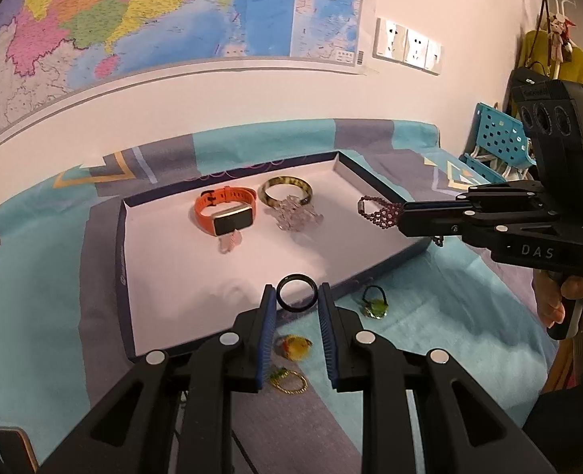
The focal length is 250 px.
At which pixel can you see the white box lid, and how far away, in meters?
(173, 275), 0.199 meters

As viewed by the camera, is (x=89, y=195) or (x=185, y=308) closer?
(x=185, y=308)

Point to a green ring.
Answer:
(375,305)

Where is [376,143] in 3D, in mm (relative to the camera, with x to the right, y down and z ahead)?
(184, -201, 484)

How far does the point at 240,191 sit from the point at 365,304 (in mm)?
178

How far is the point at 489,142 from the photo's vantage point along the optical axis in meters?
0.633

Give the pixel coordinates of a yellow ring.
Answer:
[295, 347]

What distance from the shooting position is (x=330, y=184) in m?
0.326

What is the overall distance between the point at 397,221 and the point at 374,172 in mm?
234

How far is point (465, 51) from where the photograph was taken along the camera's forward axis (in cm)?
42.7

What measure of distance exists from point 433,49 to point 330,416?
27.57 inches

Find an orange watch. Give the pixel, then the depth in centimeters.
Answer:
[225, 215], 22.5 centimeters

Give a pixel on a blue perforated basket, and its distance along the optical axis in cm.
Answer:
[497, 139], 59.2 cm

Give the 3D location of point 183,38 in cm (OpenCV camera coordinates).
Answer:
(-14.7, -26.4, 22.6)

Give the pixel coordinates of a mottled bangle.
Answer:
(285, 180)

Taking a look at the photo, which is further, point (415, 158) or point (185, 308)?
point (415, 158)

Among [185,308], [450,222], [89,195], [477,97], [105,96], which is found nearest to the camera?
[450,222]

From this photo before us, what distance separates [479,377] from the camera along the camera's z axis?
14.0 cm

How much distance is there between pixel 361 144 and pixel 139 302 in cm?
47.0

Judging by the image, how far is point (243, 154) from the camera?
0.367 meters

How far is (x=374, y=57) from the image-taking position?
1.201 ft

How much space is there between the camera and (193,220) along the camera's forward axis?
25.2cm

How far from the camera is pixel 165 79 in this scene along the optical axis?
0.841 ft
